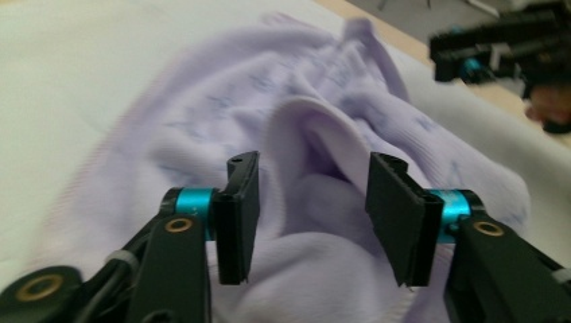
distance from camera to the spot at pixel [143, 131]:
20.5 cm
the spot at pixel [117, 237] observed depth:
15.8 cm
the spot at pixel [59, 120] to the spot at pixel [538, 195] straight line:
39.5 cm
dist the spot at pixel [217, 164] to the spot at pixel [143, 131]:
6.6 cm
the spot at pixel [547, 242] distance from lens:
23.2 cm
